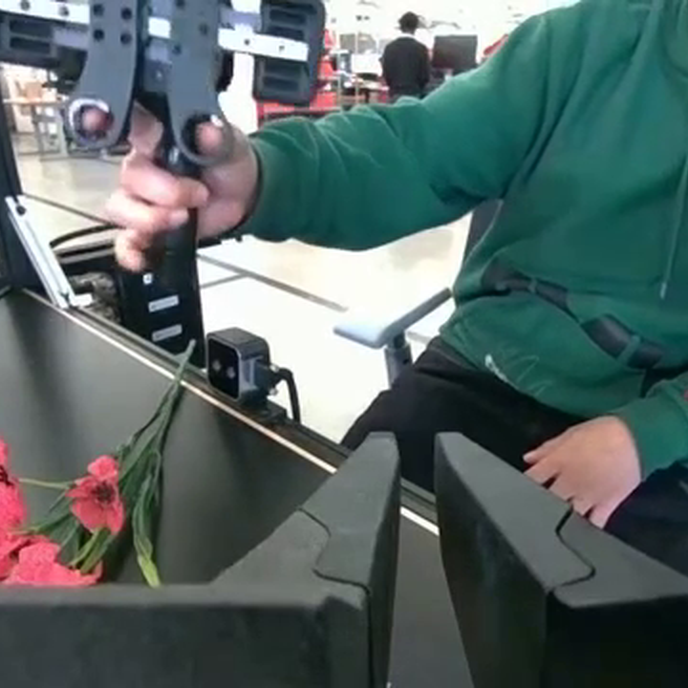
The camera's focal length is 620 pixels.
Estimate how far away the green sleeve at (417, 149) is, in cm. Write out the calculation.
Real size ≈ 11.5 cm
Edge pixels: (399, 103), (447, 220)
Apparent size = sqrt((447 - 399)^2 + (220 - 103)^2) = 126 px
Distance from the camera = focal length * real size / apparent size = 620 * 11.5 / 126 = 56.6 cm
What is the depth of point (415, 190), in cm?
54.9
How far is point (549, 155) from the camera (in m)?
0.559
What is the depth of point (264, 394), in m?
0.460
